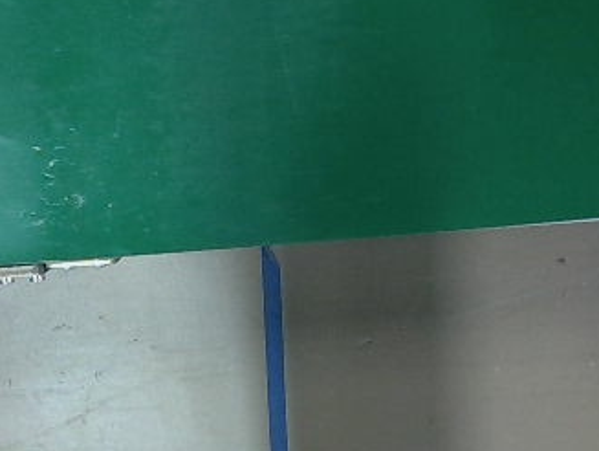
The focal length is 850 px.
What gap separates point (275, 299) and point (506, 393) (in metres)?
0.14

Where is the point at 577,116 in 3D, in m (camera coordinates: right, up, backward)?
(0.126, 0.049, -0.402)

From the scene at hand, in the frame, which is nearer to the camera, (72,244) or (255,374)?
(72,244)

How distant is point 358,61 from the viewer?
15.44 inches

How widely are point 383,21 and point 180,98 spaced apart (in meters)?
0.10

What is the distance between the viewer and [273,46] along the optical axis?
38.9 centimetres

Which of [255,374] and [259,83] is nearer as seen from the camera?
[259,83]

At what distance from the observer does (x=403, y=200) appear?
0.40 meters

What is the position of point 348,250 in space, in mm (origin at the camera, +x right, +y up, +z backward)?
(27, -14, -472)

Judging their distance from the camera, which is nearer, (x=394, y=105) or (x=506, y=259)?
(x=394, y=105)

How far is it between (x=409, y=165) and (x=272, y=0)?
0.10m

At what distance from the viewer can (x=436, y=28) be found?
0.39 m

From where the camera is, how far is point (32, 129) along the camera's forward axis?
384mm

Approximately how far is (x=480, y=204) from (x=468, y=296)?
0.09 metres

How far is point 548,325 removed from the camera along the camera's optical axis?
1.589ft

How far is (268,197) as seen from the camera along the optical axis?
395mm

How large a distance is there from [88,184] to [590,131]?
23.1 centimetres

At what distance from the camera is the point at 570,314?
1.590ft

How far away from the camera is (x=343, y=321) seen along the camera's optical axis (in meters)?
0.47

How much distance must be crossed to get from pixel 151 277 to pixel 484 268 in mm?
184

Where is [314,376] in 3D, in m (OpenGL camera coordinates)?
(0.008, -0.085, -0.477)
